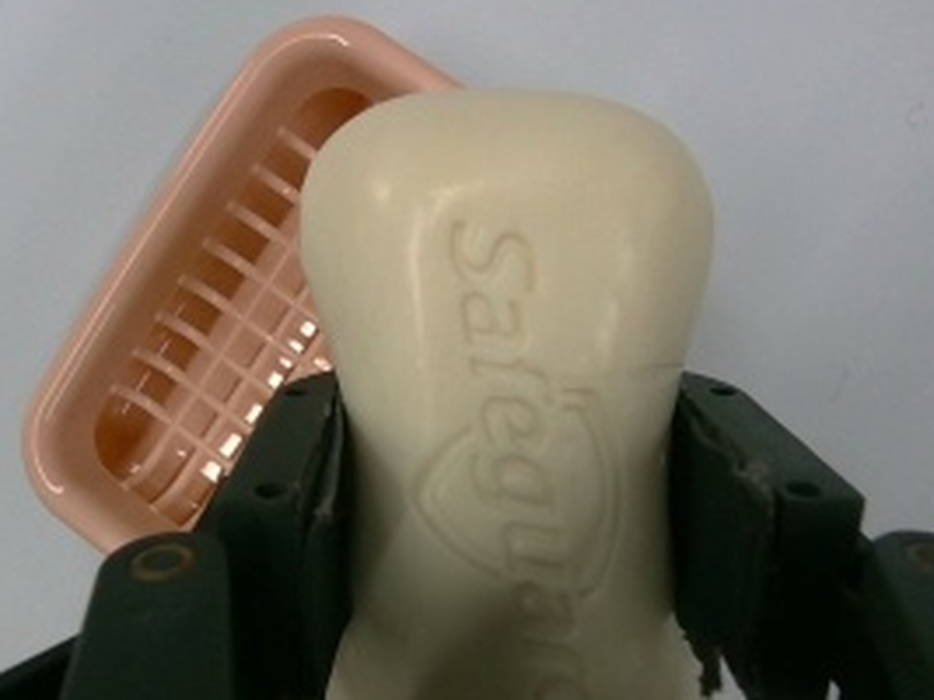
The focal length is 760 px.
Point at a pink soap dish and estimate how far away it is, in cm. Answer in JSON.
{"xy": [197, 330], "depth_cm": 17.5}
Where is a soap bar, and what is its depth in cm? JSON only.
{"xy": [508, 218], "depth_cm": 8.0}
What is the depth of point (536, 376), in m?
0.081
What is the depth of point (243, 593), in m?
0.072
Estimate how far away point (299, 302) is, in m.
0.172
